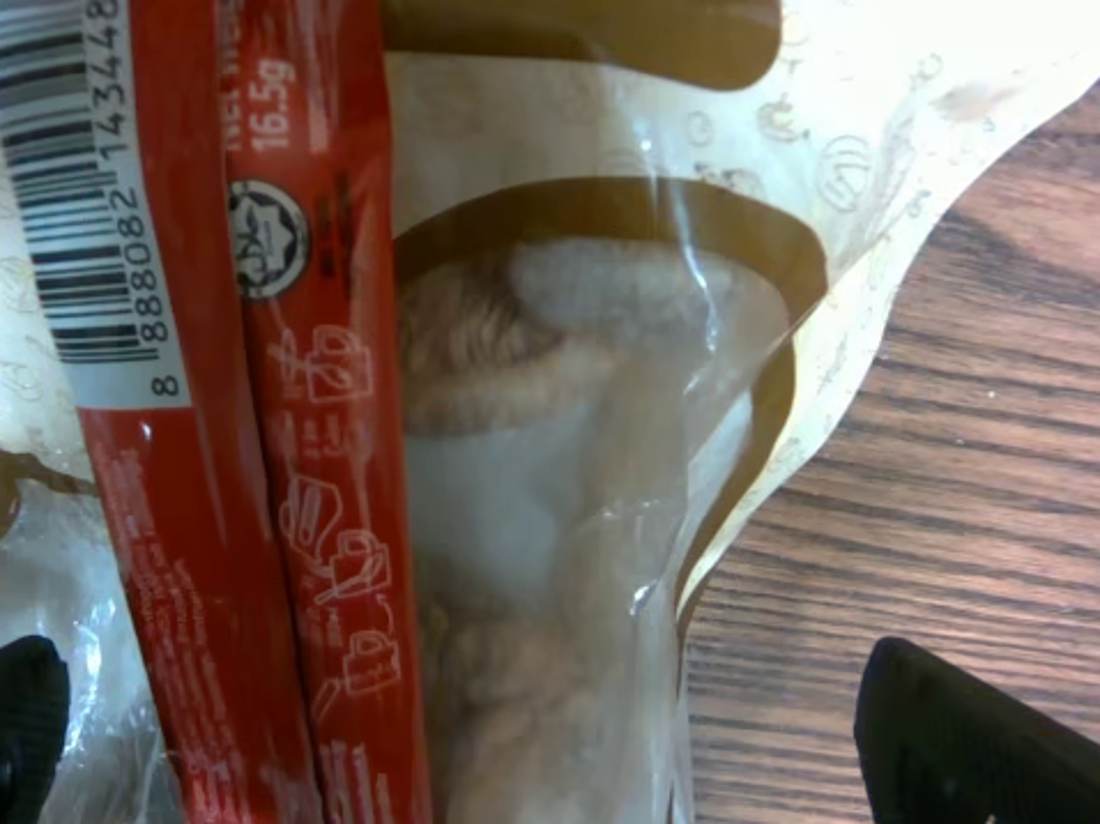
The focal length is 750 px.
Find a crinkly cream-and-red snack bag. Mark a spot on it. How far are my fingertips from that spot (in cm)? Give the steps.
Where the fingertips would meet: pixel (443, 681), depth ~ 9.5 cm
Crinkly cream-and-red snack bag: pixel (302, 84), depth ~ 5.3 cm
Ahead = object depth - fingertip depth = 5.3 - 9.5 = -4.2 cm
Right of the fingertips ~ -0.9 cm
Down from the fingertips ~ -5.7 cm
Distance = sqrt(ahead**2 + right**2 + down**2) = sqrt((-4.2)**2 + (-0.9)**2 + (-5.7)**2) = 7.1 cm
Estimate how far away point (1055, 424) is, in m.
0.10
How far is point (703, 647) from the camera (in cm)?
11.2
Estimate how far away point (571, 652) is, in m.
0.08
